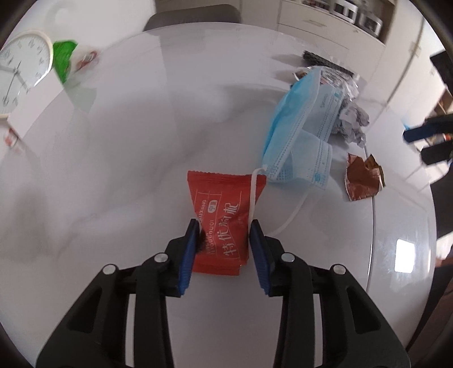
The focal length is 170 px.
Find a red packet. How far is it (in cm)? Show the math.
Location: (224, 220)
Edges: (215, 274), (219, 173)
Apparent size = √((219 − 215)² + (274 − 173)²) = 101 px
True size ≈ 7.2 cm
Distance from the camera = focal length × true size ÷ apparent size = 170 × 7.2 ÷ 101 = 12.1 cm
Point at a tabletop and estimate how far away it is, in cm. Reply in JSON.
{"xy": [113, 158], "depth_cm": 16.3}
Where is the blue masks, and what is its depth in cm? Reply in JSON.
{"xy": [299, 129], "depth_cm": 14.5}
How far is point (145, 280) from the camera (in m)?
0.06
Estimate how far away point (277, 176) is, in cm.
14.7
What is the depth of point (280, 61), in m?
0.29
